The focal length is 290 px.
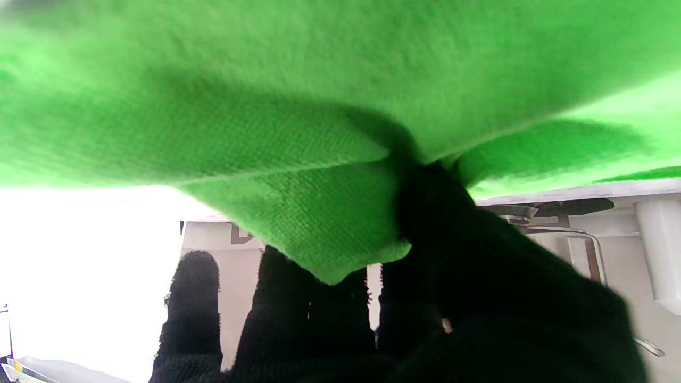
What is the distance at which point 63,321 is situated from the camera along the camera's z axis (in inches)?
74.13

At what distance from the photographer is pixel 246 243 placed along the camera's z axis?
54.7cm

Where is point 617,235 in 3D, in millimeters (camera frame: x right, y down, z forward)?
(438, 61, 438)

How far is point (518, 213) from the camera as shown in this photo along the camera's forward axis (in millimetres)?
483

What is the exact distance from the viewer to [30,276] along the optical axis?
2035 millimetres

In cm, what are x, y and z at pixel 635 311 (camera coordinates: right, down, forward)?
(44.0, 16.9, 41.2)

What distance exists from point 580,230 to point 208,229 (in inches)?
24.90

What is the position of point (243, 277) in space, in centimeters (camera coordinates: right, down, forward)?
(-16.1, 14.9, 52.5)

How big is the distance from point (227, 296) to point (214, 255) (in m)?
0.079

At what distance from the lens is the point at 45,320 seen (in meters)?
1.929

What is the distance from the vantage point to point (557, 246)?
46.0 cm

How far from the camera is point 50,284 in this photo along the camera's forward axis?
6.446ft

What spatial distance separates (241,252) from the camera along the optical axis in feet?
1.772

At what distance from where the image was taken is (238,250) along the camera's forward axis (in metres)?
0.542
